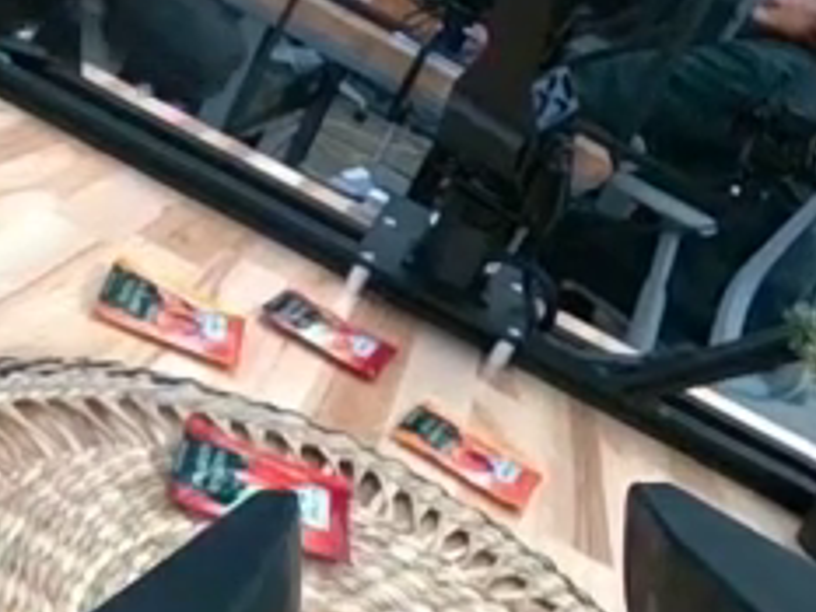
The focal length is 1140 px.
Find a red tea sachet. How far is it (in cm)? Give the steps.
Location: (145, 306)
Edge pixels: (102, 286), (238, 349)
Size in the image = √((238 - 102)² + (349 - 286)²) = 150 px
True size ≈ 7.5 cm
Distance from the camera = focal length × true size / size in the image = 1140 × 7.5 / 150 = 57.0 cm
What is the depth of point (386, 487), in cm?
51.5
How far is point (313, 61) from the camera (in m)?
2.08
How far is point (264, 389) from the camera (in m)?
0.55
